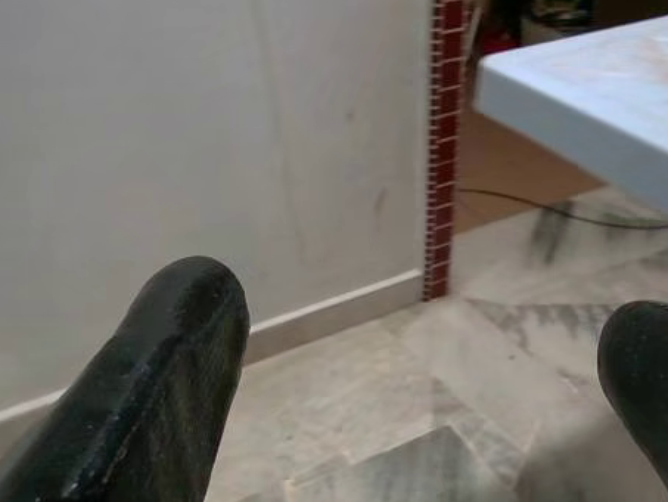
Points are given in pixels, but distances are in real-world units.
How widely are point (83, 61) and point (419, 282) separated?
0.776 meters

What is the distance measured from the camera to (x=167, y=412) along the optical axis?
70 mm

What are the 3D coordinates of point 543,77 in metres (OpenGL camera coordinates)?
(0.164, 0.136, -0.459)

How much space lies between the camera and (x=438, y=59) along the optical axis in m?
1.036

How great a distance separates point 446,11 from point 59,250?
727mm

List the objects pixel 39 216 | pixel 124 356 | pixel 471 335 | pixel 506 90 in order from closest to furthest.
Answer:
pixel 124 356 → pixel 506 90 → pixel 39 216 → pixel 471 335

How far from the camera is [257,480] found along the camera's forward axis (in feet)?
3.342

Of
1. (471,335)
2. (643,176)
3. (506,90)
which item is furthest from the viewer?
(471,335)

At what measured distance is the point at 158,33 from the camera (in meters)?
0.875

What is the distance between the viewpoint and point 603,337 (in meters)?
0.100

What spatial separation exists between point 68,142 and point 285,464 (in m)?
0.616

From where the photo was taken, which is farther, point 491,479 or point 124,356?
point 491,479

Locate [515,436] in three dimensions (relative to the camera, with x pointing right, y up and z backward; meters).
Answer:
(0.326, -0.332, -1.033)

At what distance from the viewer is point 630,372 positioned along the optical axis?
92 mm

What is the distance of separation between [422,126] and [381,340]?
45.3 centimetres

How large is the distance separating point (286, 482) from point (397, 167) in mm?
605

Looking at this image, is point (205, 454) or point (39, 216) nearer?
point (205, 454)

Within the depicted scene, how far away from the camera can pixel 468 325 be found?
1.278 m

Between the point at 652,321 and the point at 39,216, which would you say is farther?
the point at 39,216

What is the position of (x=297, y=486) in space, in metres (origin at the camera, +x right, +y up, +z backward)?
(-0.061, -0.397, -1.001)

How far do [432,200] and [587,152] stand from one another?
0.789 meters

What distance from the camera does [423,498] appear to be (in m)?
0.957

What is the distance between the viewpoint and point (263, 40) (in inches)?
36.55
